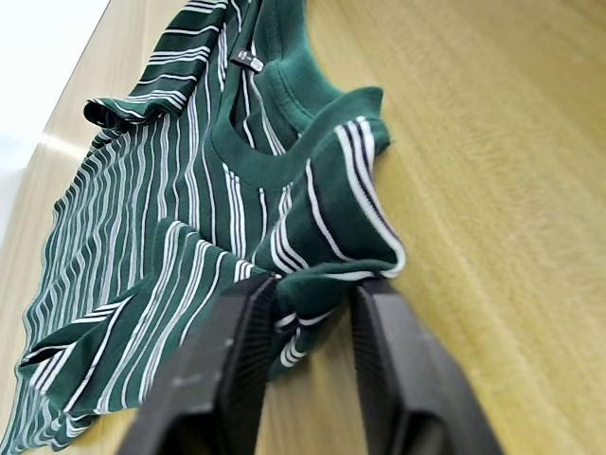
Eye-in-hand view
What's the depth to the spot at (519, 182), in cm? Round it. Its depth is about 8 cm.
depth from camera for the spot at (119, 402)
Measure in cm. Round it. I'd estimate 15 cm.
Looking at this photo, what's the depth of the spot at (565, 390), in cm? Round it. It's roughly 6 cm from the lens.
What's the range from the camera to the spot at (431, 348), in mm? Approximately 58 mm.
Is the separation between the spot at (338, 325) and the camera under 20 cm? Yes
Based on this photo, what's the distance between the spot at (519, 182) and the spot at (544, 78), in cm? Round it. Around 3 cm, point to point.
